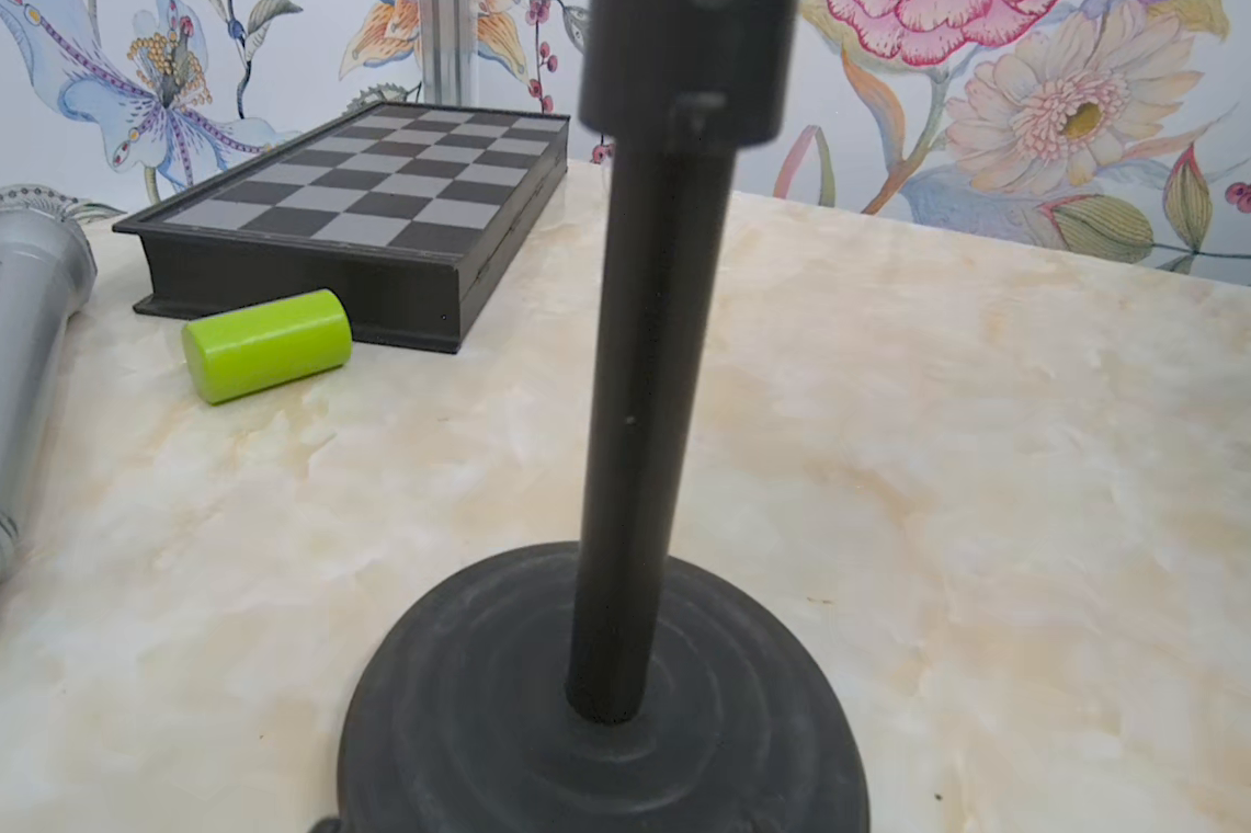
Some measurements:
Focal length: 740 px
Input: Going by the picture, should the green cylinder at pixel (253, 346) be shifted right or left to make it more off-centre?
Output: left
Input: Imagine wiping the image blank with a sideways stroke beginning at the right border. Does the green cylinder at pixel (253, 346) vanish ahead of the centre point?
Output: no
